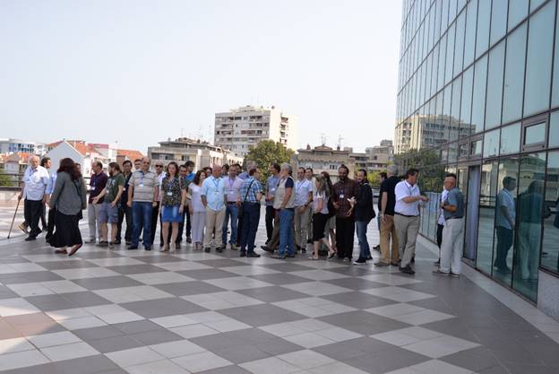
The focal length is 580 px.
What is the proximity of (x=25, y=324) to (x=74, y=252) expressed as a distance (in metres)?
4.89

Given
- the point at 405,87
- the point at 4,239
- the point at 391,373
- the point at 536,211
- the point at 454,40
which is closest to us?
the point at 391,373

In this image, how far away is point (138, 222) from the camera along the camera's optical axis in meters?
11.9

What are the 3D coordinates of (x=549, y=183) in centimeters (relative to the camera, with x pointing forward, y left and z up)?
(772, -361, 5)

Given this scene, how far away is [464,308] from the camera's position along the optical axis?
7648 mm

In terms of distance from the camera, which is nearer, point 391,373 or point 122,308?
point 391,373

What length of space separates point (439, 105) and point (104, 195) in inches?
403

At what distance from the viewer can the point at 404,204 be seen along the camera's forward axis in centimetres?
1078

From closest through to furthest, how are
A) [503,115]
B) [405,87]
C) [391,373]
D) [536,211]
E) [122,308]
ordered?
[391,373] < [122,308] < [536,211] < [503,115] < [405,87]

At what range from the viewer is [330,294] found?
317 inches

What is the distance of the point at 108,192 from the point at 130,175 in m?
0.84

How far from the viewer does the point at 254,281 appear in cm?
875

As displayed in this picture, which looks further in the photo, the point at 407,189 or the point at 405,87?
the point at 405,87

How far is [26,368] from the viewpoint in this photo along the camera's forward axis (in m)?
4.43

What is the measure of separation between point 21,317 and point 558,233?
21.0ft

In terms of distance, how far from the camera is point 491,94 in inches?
443

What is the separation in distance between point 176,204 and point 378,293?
524cm

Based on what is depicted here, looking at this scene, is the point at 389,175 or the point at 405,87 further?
the point at 405,87

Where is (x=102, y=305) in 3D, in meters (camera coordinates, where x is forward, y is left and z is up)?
(6.59, 2.02, -1.35)

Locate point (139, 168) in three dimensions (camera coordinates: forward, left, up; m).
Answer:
(12.28, 2.98, 0.40)

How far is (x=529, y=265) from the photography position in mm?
8438

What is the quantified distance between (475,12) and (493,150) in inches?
165

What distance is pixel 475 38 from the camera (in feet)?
43.0
